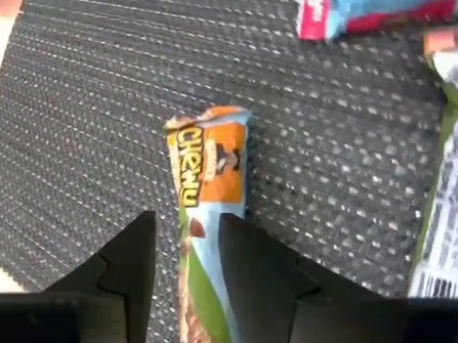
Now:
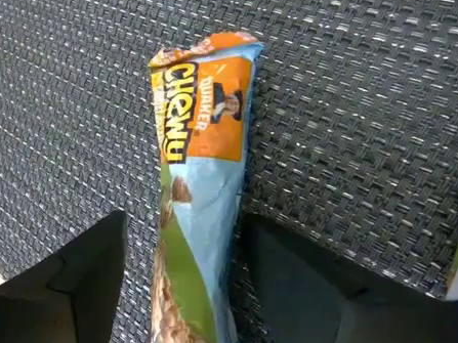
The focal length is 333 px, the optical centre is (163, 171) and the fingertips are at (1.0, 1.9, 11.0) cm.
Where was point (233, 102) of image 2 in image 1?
[232, 158]
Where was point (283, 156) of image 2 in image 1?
[276, 195]
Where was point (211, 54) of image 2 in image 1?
[213, 121]
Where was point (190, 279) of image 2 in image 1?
[208, 298]
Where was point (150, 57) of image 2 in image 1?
[164, 119]
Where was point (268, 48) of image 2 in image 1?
[259, 111]
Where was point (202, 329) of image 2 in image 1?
[220, 338]
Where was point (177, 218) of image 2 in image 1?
[195, 250]
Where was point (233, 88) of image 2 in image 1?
[231, 147]
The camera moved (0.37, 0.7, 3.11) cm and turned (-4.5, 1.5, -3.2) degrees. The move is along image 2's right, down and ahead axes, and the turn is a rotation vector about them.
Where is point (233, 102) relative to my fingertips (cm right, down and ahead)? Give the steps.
Match in image 1: (232, 158)
Lens distortion: small
With the camera's turn undone = (232, 158) rotated by (4.5, -1.5, 3.2) degrees = (225, 135)
Parallax in y = 135 - 102 = 33 px
Pixels from centre = 135 - 171 = -36 px
Depth = (focal length × move down - pixels from centre × move ahead) / parallax = (333 × 0.7 - (-36) × 3.11) / 33 = (233.1 - (-111.96)) / 33 = 345.06 / 33 = 10.5 cm
Right of the camera = (x - centre x) × depth / focal length = (233 - 163) × 10.5 / 333 = 2.2 cm
Down from the camera = (y - centre y) × depth / focal length = (102 - 171) × 10.5 / 333 = -2.2 cm
From the fingertips = (right, down, depth) - fingertips = (2.2, -2.2, 10.5) - (1.0, 1.9, 11.0) = (1.2, -4.1, -0.5) cm
Between the fingers? no
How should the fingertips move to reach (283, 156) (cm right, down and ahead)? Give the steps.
Match in image 1: (276, 195)
Lens distortion: small
With the camera's turn undone = (276, 195) rotated by (4.5, -1.5, 3.2) degrees = (265, 175)
Parallax in y = 175 - 156 = 19 px
Pixels from centre = 175 - 171 = 4 px
Depth = (focal length × move down - pixels from centre × move ahead) / parallax = (333 × 0.7 - 4 × 3.11) / 19 = (233.1 - 12.44) / 19 = 220.66 / 19 = 11.6 cm
Right of the camera = (x - centre x) × depth / focal length = (283 - 163) × 11.6 / 333 = 4.2 cm
Down from the camera = (y - centre y) × depth / focal length = (156 - 171) × 11.6 / 333 = -0.5 cm
From the fingertips = (right, down, depth) - fingertips = (4.2, -0.5, 11.6) - (1.0, 1.9, 11.0) = (3.2, -2.4, 0.6) cm
Between the fingers? no
